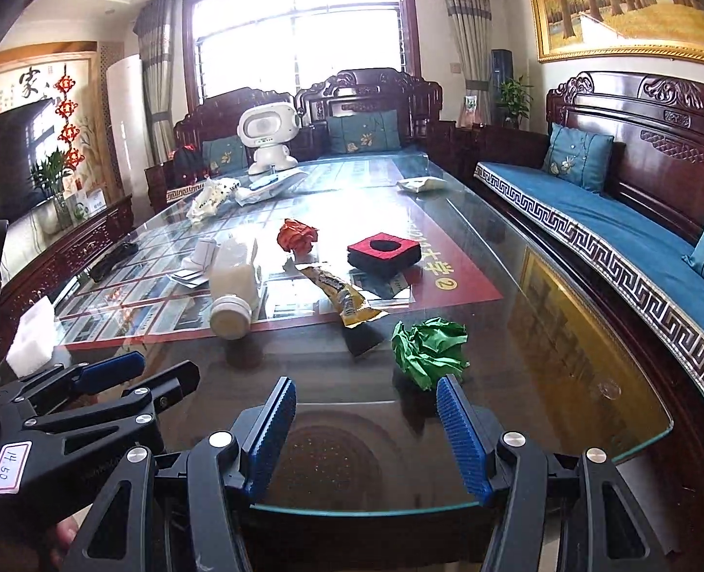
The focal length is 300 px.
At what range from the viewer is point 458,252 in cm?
38.2

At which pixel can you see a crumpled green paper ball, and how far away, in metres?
(429,352), 0.205 metres

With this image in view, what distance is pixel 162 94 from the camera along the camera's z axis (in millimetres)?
1838

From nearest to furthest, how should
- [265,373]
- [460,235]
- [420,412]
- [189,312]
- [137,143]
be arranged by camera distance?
[420,412], [265,373], [189,312], [460,235], [137,143]

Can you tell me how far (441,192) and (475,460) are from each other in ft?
2.192

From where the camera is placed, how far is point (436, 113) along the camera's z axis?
6.418 feet

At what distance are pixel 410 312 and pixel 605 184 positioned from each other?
147.5 cm

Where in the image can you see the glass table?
(585, 369)

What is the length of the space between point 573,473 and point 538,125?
2.269 m

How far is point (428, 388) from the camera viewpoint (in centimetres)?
18.8

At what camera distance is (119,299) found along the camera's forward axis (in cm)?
37.1

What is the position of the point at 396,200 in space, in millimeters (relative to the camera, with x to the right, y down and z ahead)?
(93, -179, 606)

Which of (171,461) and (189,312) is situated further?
(189,312)

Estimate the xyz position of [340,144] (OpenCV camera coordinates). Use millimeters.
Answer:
(-92, -1037, 2025)

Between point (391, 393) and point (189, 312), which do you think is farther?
point (189, 312)

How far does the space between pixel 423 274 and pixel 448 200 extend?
1.081 feet

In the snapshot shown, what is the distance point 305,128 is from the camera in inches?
70.75

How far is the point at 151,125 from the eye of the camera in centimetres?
192.7

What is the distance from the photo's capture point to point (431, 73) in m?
1.892

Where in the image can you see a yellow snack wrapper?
[344, 296]
